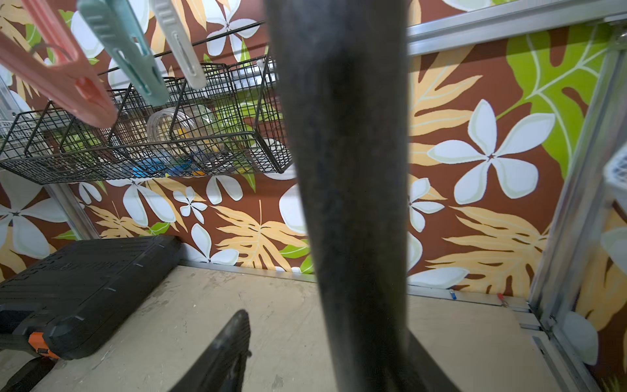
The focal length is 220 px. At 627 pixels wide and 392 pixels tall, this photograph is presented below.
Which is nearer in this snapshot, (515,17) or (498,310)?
(515,17)

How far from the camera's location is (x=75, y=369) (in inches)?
15.09

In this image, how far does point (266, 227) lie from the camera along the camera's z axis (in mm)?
505

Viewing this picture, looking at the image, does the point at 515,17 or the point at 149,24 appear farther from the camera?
the point at 149,24

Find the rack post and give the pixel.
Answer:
(349, 170)

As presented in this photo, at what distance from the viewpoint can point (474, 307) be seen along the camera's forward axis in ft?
1.200

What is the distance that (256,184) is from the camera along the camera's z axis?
0.462m

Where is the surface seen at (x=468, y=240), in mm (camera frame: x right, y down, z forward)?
(268, 71, 376)

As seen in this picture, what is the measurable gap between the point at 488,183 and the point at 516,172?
3.5 cm

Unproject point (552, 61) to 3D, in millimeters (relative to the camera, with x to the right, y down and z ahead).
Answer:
(283, -147, 258)

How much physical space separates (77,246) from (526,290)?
106.5cm

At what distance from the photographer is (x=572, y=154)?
0.288 m

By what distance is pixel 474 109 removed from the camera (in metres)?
0.300

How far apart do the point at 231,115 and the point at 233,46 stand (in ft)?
0.329

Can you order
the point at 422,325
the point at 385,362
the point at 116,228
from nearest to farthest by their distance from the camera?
the point at 385,362 → the point at 422,325 → the point at 116,228

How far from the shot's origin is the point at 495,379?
0.921ft

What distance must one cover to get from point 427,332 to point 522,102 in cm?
32.9

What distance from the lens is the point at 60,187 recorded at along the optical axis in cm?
66.8
